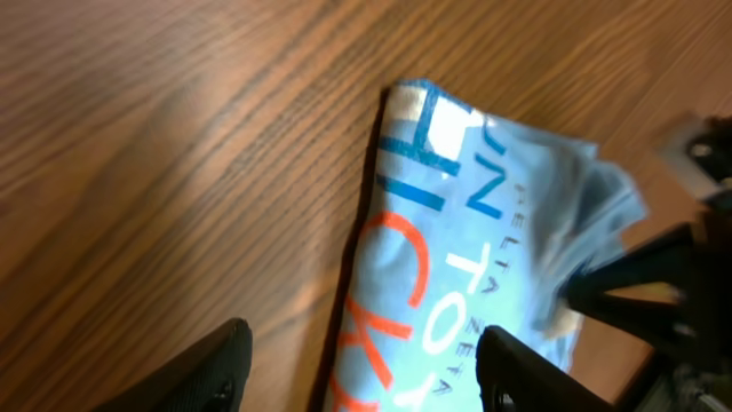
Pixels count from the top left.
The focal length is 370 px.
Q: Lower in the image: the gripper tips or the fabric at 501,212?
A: The gripper tips are lower in the image.
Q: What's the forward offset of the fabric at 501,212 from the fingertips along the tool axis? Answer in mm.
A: Roughly 136 millimetres.
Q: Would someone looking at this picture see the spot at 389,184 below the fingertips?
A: No.
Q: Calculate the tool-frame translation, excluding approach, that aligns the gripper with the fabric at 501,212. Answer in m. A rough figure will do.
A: The gripper should go 0.08 metres right and 0.03 metres down.
